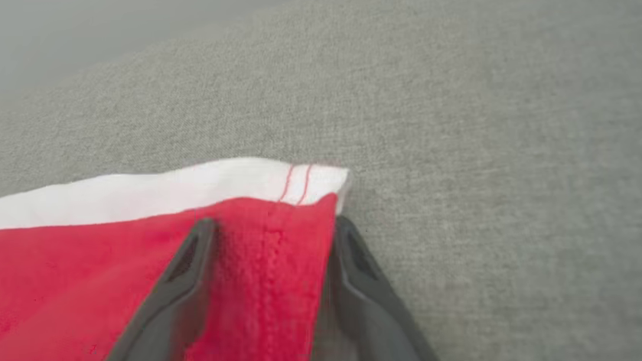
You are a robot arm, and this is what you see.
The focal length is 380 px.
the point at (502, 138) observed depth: 140mm
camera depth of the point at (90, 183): 166mm
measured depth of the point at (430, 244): 123mm
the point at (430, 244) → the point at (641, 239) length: 54mm
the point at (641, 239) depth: 112mm
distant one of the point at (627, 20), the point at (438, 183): the point at (627, 20)
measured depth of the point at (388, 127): 155mm
